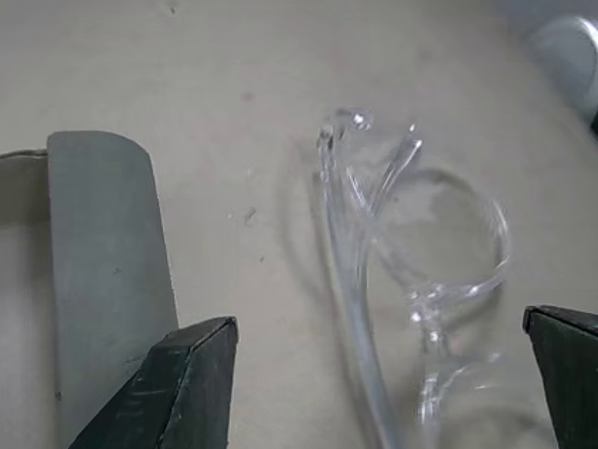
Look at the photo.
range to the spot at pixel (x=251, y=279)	142 mm
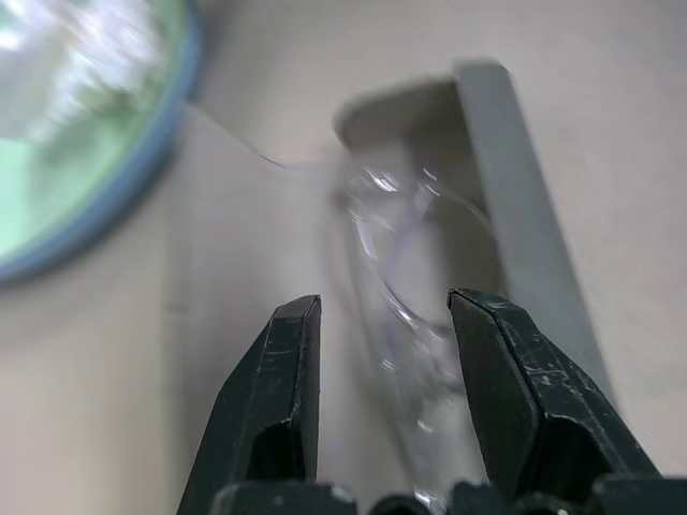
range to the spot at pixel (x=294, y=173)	166 mm
